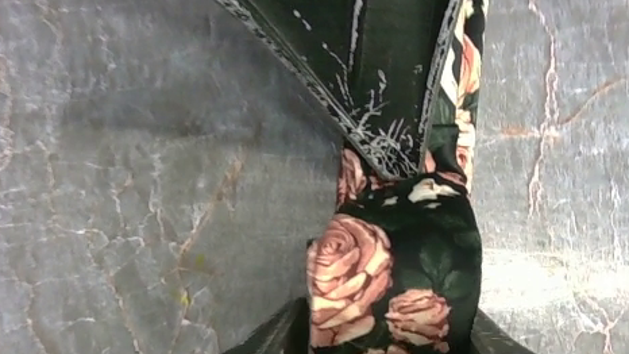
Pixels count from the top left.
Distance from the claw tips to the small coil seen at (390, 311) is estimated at 3 centimeters.
